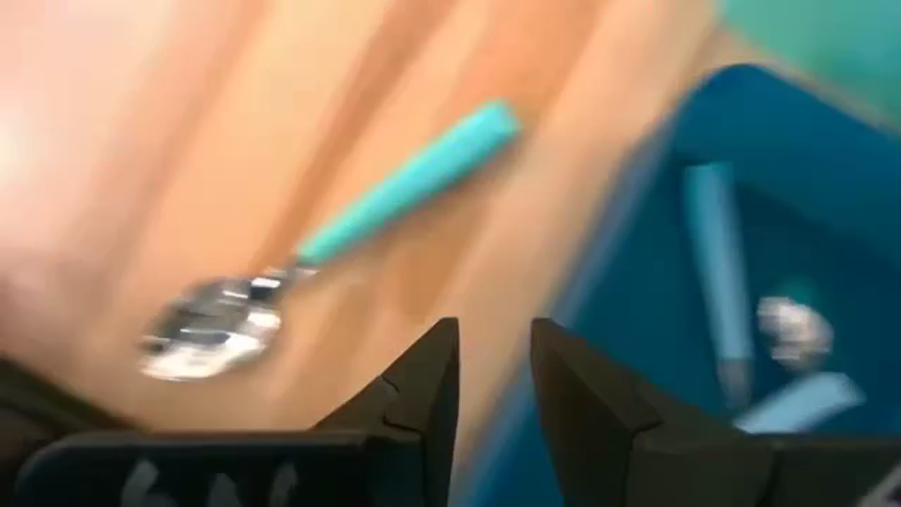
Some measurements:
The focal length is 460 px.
(1) Moving the center of a region of interest from the teal handle at (465, 147) over to the pale blue handle at (711, 211), is the horizontal move to the right or left?
Solution: right
(2) For the slowest grab of the pale blue handle at (711, 211), should the gripper parked at the right or left edge of the picture be used?
Solution: left
